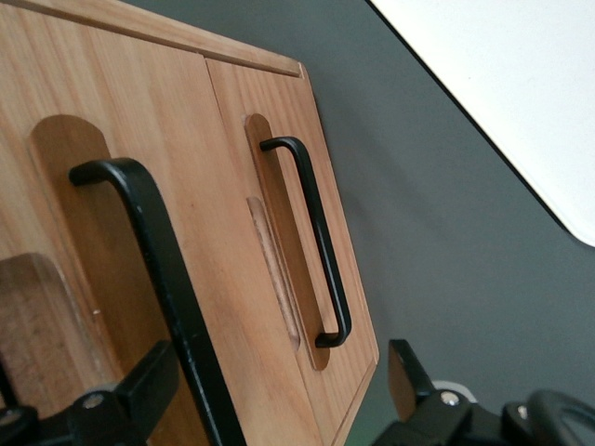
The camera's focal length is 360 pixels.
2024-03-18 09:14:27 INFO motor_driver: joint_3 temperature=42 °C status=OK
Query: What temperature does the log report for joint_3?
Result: The log reports a temperature of 42 °C for joint_3.
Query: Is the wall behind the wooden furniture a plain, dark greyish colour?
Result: Yes, it is.
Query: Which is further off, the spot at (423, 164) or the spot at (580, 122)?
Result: spot at (423, 164)
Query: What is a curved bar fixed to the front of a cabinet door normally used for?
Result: It is used for pulling the door open and pushing it closed.
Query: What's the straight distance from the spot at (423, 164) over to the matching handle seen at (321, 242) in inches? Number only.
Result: 5.6
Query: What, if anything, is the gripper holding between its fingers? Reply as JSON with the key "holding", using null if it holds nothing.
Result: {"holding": null}
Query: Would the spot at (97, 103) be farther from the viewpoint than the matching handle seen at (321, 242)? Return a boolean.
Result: False
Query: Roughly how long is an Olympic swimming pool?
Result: 50 metres
